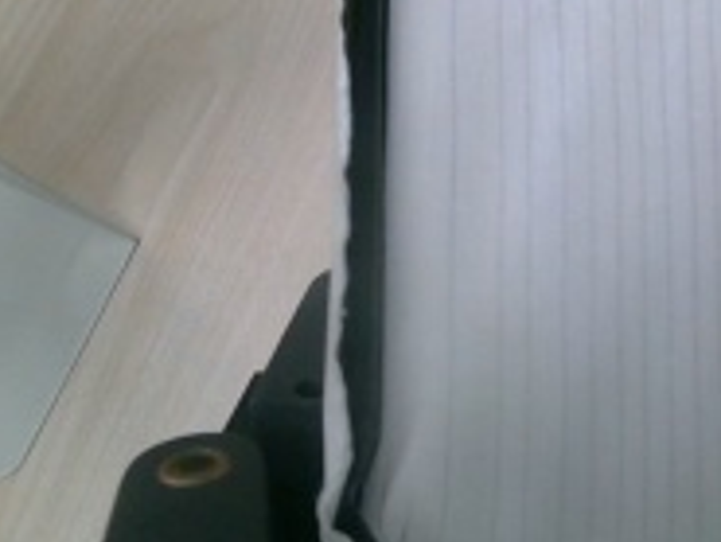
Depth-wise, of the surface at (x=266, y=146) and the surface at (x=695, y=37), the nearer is the surface at (x=695, y=37).
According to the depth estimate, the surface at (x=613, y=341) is 7.2 centimetres from the camera.
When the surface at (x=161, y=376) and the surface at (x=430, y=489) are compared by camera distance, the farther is the surface at (x=161, y=376).
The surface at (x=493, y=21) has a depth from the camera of 7.8 centimetres.
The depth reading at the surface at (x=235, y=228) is 27.9 centimetres.
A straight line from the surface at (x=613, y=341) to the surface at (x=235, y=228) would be 21.7 centimetres long.
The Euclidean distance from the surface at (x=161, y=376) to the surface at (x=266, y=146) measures 8.1 centimetres.
